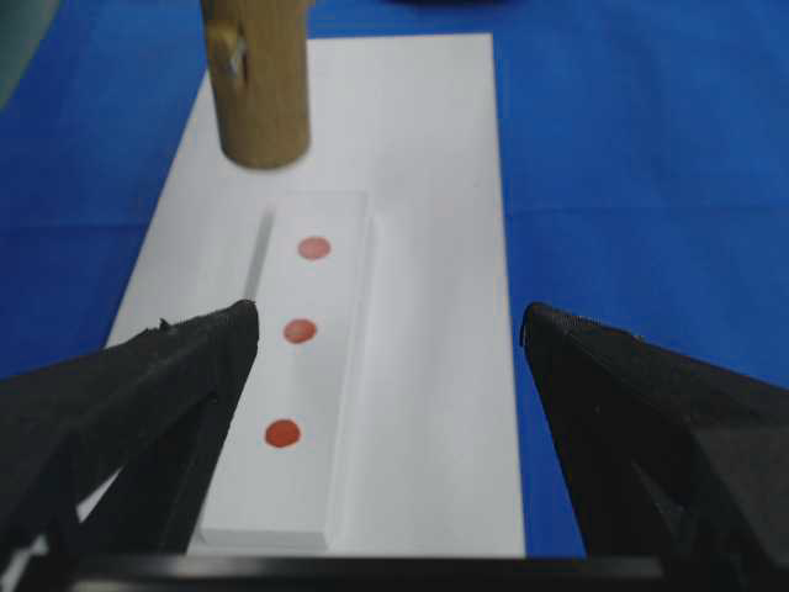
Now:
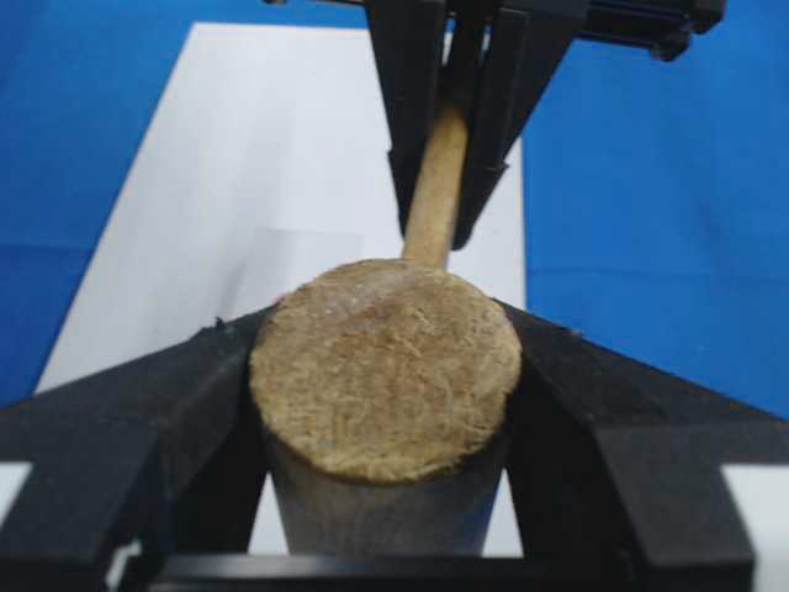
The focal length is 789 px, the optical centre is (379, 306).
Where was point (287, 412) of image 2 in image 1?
moved
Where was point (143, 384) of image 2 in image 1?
on the gripper
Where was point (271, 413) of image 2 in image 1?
moved
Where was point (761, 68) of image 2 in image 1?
[698, 32]
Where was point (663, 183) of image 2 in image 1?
[614, 126]
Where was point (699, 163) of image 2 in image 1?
[644, 110]
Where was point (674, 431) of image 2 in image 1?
on the gripper
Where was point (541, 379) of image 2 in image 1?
on the gripper
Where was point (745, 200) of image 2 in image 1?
[682, 136]
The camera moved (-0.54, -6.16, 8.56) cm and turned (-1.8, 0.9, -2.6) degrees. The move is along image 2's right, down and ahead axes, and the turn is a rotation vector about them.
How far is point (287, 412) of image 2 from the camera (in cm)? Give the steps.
Match in image 1: it moved, so can't triangulate
Estimated depth ~ 11.0 cm
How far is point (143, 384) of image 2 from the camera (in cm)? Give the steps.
Match in image 1: it moves with the camera, so can't triangulate
Estimated depth ~ 10.7 cm
